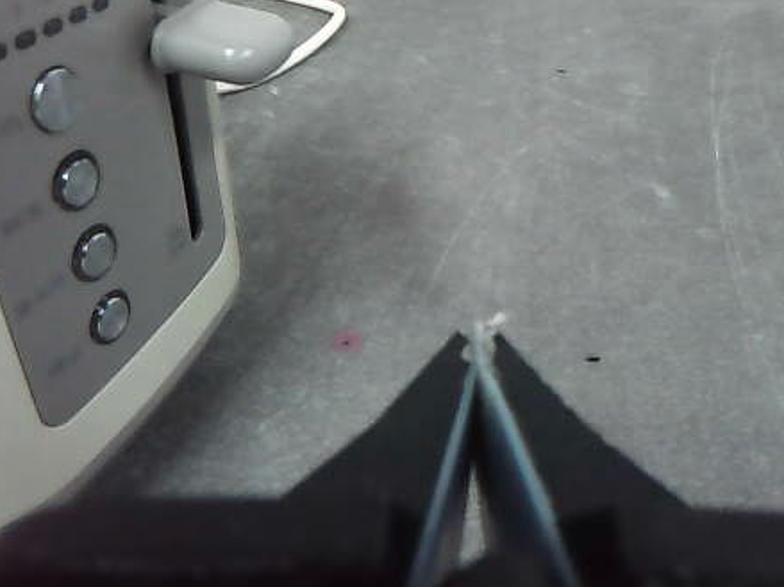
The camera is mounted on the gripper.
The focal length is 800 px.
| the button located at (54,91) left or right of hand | left |
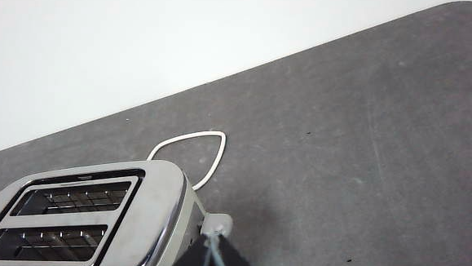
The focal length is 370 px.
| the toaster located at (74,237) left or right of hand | left |
